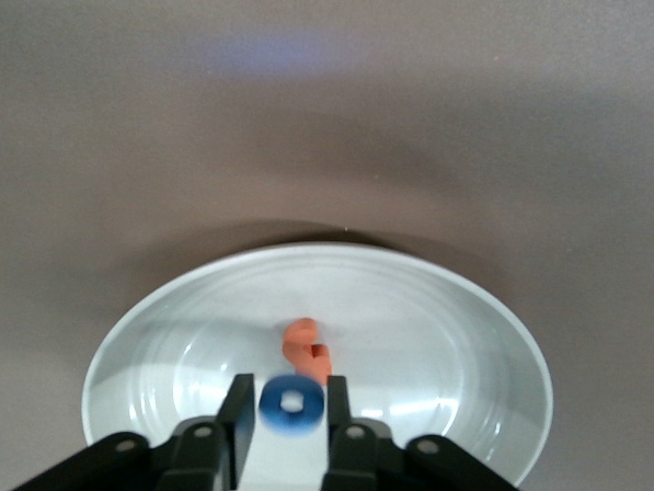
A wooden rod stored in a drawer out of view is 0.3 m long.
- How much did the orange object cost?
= Can't tell from the photo
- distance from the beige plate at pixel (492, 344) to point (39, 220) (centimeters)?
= 18.5
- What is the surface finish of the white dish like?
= Smooth and glossy
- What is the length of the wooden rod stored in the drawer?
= The wooden rod is 0.3 m long.
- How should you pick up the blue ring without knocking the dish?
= Close your fingers gently around its sides and lift it straight up, keeping clear of the dish.
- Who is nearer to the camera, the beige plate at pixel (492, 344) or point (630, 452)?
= beige plate at pixel (492, 344)
